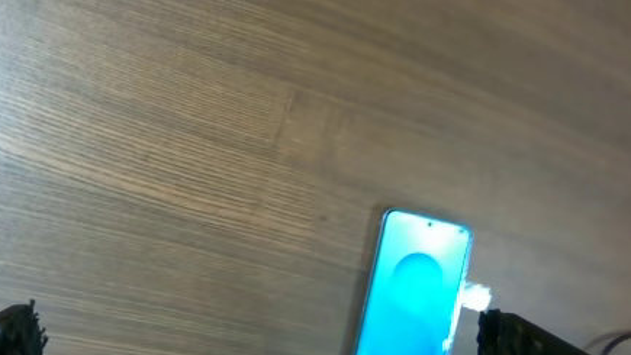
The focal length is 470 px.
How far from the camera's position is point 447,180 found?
1.168 ft

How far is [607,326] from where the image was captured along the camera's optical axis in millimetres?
405

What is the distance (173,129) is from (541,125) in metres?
0.283

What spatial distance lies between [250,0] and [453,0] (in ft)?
0.511

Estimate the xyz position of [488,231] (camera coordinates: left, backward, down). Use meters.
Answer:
(-0.128, -0.367, 0.040)

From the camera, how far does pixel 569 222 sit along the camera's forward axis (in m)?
0.393

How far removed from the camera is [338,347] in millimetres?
326

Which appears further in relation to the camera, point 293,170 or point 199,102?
point 293,170

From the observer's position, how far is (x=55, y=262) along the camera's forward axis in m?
0.265

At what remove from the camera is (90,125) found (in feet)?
0.894

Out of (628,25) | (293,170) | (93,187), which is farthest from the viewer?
(628,25)

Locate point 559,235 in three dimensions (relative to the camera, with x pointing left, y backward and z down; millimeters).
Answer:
(-190, -390, 45)

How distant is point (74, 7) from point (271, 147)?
0.149 m

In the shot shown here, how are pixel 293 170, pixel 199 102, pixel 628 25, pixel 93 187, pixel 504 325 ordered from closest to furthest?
pixel 504 325
pixel 93 187
pixel 199 102
pixel 293 170
pixel 628 25

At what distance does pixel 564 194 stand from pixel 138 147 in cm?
32.7

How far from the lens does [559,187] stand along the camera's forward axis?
0.391m

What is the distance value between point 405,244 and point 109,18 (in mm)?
245

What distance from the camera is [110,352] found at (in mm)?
275

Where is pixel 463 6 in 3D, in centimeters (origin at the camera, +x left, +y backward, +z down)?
(-11.0, -36.3, -12.9)

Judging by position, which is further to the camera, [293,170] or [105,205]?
[293,170]

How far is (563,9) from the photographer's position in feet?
1.294

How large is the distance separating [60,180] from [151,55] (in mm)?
94
